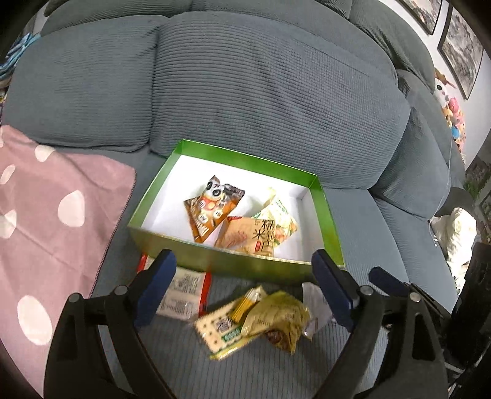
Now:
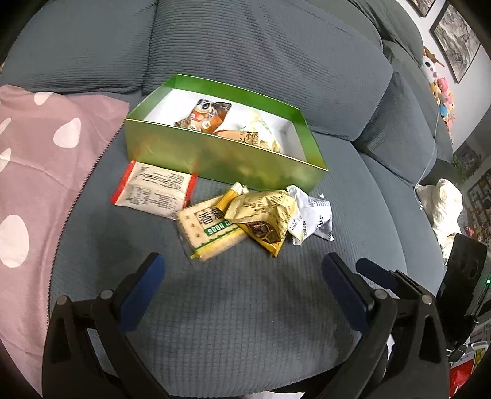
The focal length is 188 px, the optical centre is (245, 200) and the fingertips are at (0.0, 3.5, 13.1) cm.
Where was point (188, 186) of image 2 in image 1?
[202, 288]
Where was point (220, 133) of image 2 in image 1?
[233, 222]
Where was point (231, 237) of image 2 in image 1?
[247, 341]
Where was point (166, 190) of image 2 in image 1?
[182, 295]
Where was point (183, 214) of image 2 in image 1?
[201, 323]
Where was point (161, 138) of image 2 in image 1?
[171, 246]
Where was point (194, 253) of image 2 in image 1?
[213, 355]
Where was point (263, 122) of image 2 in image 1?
[279, 202]
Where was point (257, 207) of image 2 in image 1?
[271, 324]
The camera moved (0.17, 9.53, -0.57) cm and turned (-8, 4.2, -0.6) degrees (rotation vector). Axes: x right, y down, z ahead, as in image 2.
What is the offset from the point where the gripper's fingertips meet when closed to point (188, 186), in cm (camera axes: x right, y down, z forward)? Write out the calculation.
Same point in image 1: (202, 288)
Lens distortion: too large to triangulate
Depth by eye ≈ 22.5 cm
Right of the camera ≈ -7.1 cm
Down from the camera ≈ -1.8 cm
From the fingertips = (right, down, depth) − fingertips = (-7.1, -1.8, 22.5) − (0.0, 3.5, 13.1) = (-7.1, -5.3, 9.4) cm
If I closed now, would that point be between the fingertips? no
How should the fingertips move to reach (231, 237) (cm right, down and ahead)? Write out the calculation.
Same point in image 1: (247, 341)
Lens distortion: too large to triangulate
Depth by eye ≈ 19.6 cm
Right of the camera = (x − centre x) × depth ÷ focal length = (231 − 245) × 19.6 ÷ 188 = -1.5 cm
Down from the camera = (y − centre y) × depth ÷ focal length = (237 − 200) × 19.6 ÷ 188 = 3.9 cm
From the fingertips = (right, down, depth) − fingertips = (-1.5, 3.9, 19.6) − (0.0, 3.5, 13.1) = (-1.5, 0.4, 6.5) cm
If I closed now, would that point be between the fingertips? no
